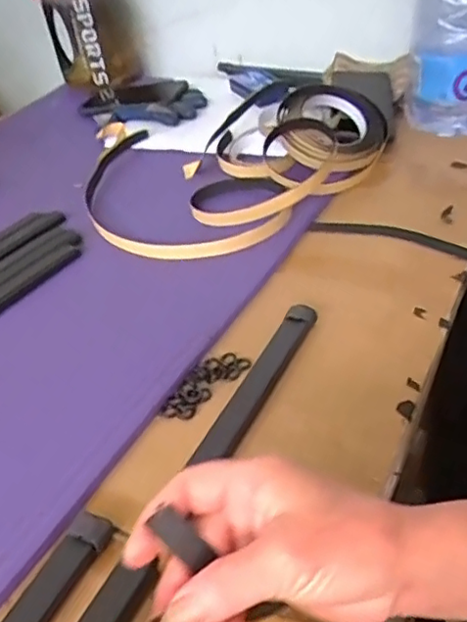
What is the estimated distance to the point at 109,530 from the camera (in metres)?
0.36

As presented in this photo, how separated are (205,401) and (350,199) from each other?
336 mm

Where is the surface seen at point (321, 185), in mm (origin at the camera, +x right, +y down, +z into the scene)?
(94, -134, 649)

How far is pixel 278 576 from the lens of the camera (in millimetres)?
248

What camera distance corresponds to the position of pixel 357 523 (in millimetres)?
256

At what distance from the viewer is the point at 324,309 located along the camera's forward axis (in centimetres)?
50.4

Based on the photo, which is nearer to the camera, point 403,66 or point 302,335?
point 302,335

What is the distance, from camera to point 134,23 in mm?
1037

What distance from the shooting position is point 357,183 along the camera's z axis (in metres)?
0.67

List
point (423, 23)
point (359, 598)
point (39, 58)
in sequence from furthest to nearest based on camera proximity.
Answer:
point (39, 58) → point (423, 23) → point (359, 598)

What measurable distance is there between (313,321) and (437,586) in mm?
249

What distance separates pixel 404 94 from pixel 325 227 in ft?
1.06

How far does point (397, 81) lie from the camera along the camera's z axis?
825 mm

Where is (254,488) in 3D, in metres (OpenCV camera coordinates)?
(0.009, 0.078, 0.273)

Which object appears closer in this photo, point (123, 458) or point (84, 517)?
point (84, 517)

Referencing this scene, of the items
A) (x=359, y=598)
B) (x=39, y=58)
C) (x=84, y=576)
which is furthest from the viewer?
(x=39, y=58)

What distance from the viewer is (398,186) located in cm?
67.4

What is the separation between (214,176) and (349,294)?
308mm

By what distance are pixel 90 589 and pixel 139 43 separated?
0.95m

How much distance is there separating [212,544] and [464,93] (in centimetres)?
62.7

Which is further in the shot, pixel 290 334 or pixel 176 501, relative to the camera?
pixel 290 334

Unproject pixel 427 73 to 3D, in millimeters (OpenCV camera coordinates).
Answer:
(230, -282, 711)

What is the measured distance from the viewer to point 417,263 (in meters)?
0.55
